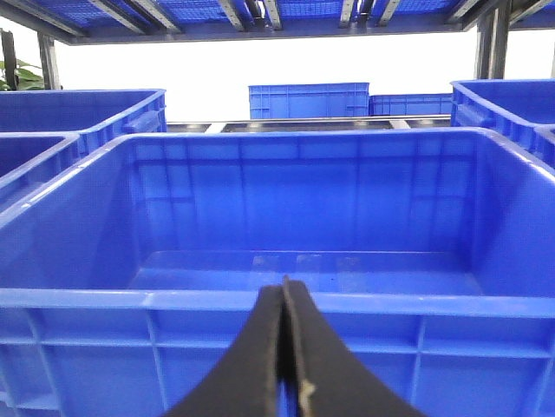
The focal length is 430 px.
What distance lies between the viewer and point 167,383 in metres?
0.24

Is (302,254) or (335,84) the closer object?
(302,254)

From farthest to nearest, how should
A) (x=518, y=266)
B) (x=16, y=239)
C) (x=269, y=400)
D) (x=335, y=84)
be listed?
(x=335, y=84)
(x=518, y=266)
(x=16, y=239)
(x=269, y=400)

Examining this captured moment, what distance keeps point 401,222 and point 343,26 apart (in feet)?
5.82

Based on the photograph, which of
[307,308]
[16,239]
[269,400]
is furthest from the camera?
[16,239]

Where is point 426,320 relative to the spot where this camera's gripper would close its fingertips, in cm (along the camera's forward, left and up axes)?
(9.3, -7.1, -2.7)

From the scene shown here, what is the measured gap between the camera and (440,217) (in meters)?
0.52

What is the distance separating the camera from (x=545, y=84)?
30.37 inches

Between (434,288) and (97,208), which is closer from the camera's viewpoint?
(97,208)

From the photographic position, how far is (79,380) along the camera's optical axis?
0.802 ft

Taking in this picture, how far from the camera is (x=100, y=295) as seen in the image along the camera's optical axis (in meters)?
0.22

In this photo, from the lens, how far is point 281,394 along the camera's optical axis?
0.293 ft

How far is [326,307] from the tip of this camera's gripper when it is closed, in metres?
0.10

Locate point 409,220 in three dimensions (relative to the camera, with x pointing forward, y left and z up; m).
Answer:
(0.528, -0.166, -0.027)

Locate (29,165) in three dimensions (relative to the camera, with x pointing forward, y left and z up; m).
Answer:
(0.425, 0.242, 0.033)

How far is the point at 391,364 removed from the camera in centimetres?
22.4

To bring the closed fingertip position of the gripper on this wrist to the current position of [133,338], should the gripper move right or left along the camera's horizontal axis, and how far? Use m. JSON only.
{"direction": "left", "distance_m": 0.078}

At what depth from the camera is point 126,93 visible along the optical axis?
0.83 m

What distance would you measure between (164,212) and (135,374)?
32.6cm

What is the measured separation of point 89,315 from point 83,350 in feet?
0.08

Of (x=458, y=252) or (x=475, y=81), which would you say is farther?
(x=475, y=81)

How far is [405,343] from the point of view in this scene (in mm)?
219

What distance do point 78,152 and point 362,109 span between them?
1.18 meters

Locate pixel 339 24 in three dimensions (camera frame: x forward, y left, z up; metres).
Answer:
(2.066, -0.311, 0.834)

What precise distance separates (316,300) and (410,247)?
0.36 metres

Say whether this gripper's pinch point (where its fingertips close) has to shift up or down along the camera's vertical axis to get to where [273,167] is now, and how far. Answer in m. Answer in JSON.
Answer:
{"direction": "up", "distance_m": 0.070}

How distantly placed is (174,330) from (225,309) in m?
0.03
